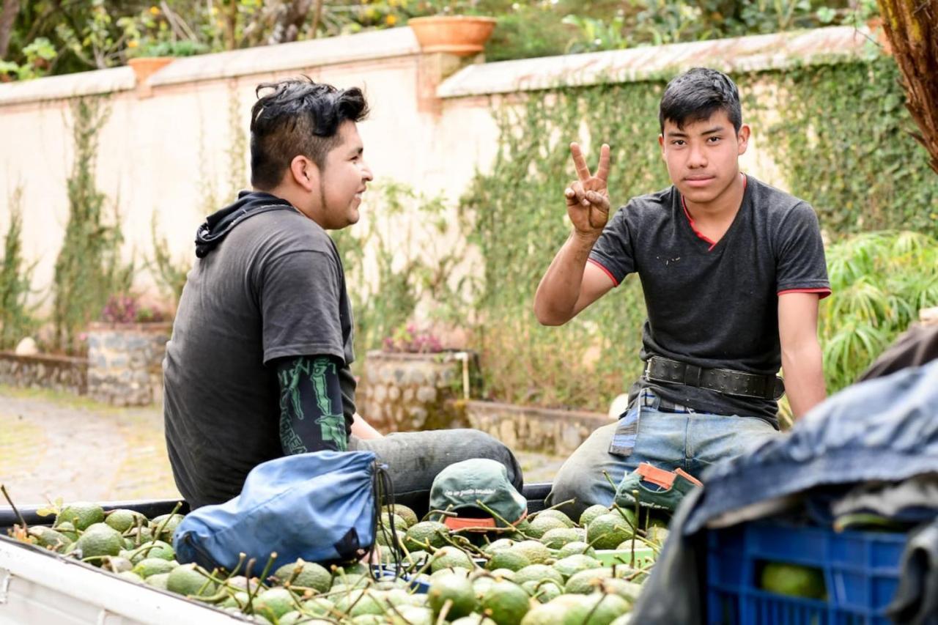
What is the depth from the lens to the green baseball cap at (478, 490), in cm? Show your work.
Edge pixels: (429, 499), (526, 500)
Physical size across the line of sight ≈ 26.9 cm
Size in pixels = √((526 − 429)² + (500 − 499)²) = 97 px
Focal length ≈ 1350 px
Distance from the camera = focal length × physical size ÷ size in pixels = 1350 × 26.9 ÷ 97 = 374.4 cm
